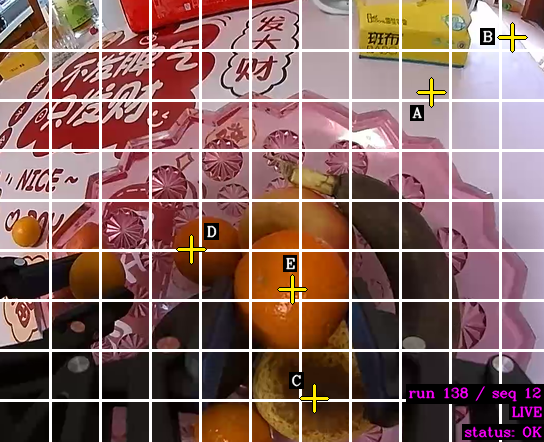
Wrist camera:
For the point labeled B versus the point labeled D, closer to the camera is the point labeled D.
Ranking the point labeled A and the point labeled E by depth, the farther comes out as the point labeled A.
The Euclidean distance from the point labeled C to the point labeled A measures 29.7 cm.
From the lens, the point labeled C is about 11.6 cm away.
